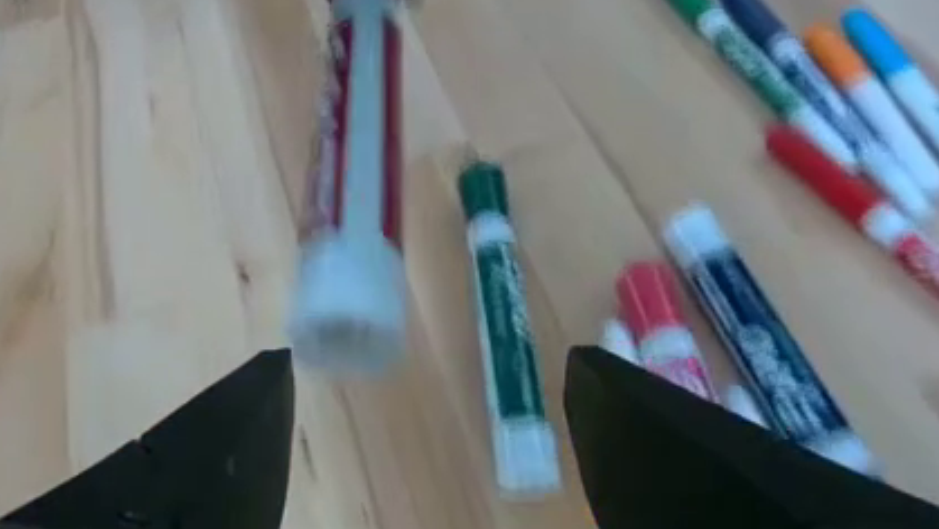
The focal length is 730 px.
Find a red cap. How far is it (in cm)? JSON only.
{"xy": [841, 187], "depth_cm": 24.6}
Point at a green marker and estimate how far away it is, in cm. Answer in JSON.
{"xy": [527, 456], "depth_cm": 20.5}
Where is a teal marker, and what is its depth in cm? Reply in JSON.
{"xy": [695, 7], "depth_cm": 30.5}
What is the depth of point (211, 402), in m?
0.08
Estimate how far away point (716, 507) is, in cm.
7.0
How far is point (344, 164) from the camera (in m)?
0.12
